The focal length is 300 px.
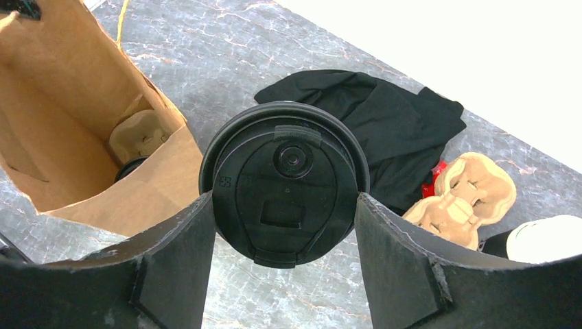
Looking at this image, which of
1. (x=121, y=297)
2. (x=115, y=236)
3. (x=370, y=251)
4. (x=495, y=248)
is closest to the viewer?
(x=121, y=297)

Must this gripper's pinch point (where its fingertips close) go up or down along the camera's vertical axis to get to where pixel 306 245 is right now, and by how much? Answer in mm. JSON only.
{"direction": "down", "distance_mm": 24}

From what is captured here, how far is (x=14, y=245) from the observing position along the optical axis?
49.3 cm

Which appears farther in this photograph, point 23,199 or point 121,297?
point 23,199

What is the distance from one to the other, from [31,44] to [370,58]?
0.570 m

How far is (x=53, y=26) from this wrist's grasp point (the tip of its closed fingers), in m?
0.355

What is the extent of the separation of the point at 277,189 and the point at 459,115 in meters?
0.568

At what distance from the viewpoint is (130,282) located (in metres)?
0.066

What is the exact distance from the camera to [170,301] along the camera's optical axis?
8.7 centimetres

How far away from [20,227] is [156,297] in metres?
0.605

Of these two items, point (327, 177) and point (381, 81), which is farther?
point (381, 81)

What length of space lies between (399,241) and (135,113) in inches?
19.56

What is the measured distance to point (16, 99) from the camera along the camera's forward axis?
30.4 cm

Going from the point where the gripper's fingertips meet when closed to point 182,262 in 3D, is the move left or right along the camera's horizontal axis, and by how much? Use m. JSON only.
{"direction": "left", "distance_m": 0.034}

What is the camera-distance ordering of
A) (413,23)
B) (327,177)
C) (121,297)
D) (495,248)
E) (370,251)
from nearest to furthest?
(121,297) < (370,251) < (327,177) < (495,248) < (413,23)

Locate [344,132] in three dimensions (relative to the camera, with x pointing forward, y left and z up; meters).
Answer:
(0.142, -0.026, 0.016)

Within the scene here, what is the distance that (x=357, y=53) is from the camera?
0.647 meters

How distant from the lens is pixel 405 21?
22.50 inches

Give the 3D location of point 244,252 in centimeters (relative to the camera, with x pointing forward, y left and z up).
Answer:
(15.3, 2.3, -4.5)

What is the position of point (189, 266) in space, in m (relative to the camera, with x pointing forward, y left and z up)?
(0.103, 0.035, -0.035)

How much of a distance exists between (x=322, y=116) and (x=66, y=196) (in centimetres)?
28.0

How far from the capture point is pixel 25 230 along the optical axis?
0.501 meters

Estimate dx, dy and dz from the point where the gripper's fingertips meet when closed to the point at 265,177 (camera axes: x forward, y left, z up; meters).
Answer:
(-0.010, 0.010, 0.011)

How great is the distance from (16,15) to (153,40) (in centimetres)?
37.2

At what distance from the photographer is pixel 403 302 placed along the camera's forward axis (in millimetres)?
86

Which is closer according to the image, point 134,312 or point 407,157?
point 134,312

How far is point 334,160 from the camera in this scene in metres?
0.138
